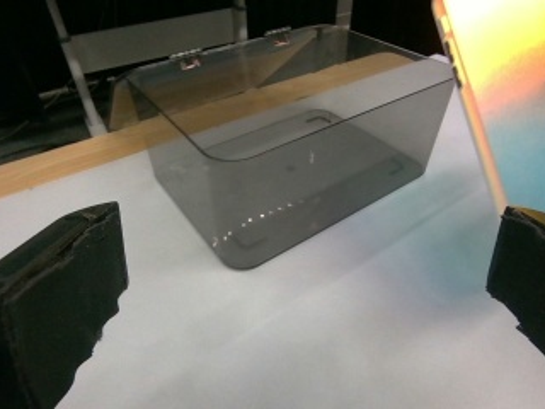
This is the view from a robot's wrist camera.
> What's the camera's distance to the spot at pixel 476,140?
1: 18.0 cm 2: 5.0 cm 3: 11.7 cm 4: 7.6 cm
1
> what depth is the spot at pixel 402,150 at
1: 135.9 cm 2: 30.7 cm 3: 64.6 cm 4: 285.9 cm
2
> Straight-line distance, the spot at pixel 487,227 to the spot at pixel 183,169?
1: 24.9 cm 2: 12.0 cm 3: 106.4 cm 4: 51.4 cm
1
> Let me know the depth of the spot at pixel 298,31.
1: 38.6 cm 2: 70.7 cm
1
